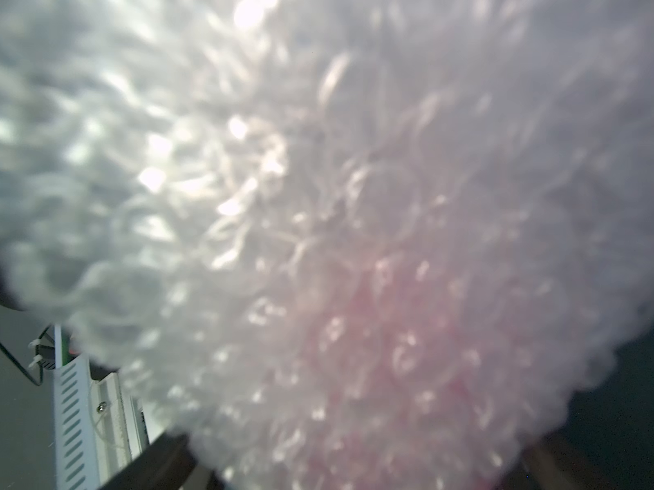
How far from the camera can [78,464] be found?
0.31 m

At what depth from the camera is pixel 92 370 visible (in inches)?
14.11

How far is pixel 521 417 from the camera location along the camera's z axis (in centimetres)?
7.5

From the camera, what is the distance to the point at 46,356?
38.4 centimetres

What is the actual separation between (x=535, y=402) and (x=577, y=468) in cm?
2.7

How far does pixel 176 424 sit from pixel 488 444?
0.266 ft

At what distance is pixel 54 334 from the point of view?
400 mm

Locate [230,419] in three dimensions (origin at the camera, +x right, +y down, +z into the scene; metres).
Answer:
(-0.024, 0.041, 0.074)

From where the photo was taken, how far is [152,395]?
0.09 m

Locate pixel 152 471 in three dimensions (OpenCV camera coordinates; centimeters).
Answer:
(-3.9, 4.8, 6.8)

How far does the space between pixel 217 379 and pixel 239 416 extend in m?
0.01

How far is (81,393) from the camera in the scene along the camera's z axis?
1.137 feet

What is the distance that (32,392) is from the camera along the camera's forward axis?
0.37 m
